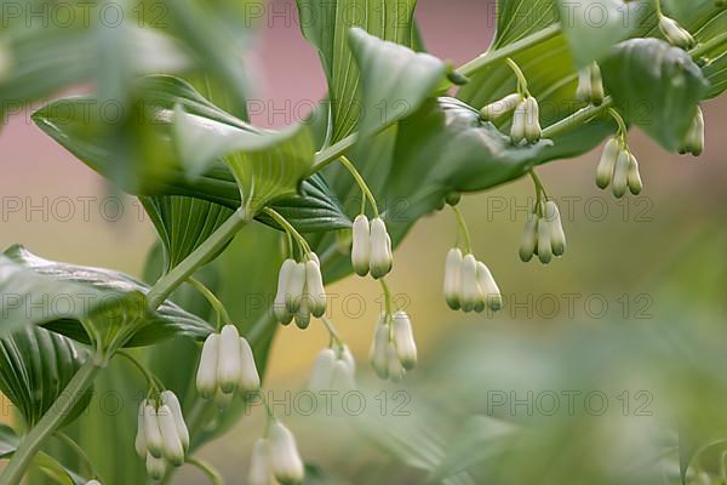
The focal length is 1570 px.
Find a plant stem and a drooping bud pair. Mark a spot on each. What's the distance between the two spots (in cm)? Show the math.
Plant stem: pixel (198, 257), depth: about 39.6 cm
Drooping bud pair: pixel (161, 434), depth: about 40.4 cm
Offset across the image: about 4.7 cm
Depth offset = 40.4 - 39.6 = 0.8 cm
Distance = sqrt(offset across the image^2 + depth offset^2) = sqrt(4.7^2 + 0.8^2) = 4.8 cm
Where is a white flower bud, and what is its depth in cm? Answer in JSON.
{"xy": [229, 359], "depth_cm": 40.3}
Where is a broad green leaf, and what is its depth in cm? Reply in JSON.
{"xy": [656, 87], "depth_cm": 37.8}
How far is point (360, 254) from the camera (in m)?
0.405
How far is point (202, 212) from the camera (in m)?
0.428
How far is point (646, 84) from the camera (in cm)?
37.8
